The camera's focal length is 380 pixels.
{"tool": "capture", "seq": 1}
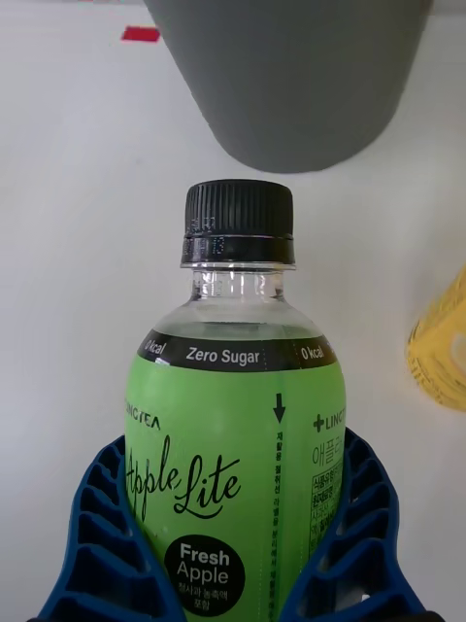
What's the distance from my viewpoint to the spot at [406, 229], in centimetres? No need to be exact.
25 cm.
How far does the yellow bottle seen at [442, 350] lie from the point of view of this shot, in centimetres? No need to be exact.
16 cm.
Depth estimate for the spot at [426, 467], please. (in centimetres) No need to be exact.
21 cm.
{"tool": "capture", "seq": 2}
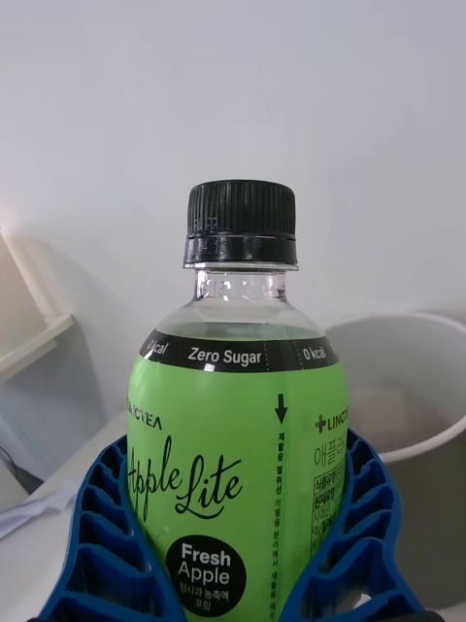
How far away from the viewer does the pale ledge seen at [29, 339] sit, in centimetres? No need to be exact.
70 cm.
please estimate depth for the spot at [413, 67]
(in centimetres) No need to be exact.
30 cm.
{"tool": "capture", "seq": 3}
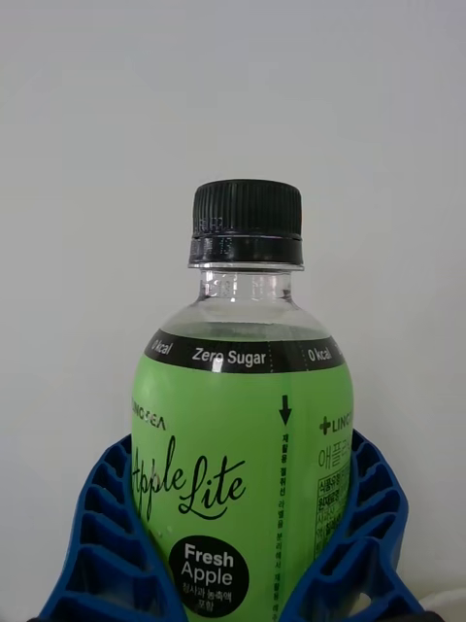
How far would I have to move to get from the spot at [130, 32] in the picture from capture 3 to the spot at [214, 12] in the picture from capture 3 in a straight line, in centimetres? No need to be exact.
6 cm.
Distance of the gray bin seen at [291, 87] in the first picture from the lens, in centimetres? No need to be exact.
21 cm.
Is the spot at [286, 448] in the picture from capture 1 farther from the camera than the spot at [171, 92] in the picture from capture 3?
No.
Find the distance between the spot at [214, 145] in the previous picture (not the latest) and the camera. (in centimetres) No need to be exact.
41 cm.
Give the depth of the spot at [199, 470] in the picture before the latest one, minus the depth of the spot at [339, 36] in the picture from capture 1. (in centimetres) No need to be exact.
-8 cm.
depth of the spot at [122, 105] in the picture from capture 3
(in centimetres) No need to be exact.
26 cm.
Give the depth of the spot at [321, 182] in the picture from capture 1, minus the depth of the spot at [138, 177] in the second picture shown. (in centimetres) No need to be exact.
-20 cm.
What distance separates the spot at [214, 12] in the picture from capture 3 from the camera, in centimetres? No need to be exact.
26 cm.
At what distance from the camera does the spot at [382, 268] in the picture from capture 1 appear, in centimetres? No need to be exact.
25 cm.
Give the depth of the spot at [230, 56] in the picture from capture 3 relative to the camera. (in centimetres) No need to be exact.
25 cm.
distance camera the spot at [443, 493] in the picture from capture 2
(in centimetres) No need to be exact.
27 cm.
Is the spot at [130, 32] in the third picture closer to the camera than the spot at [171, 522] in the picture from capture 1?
No.
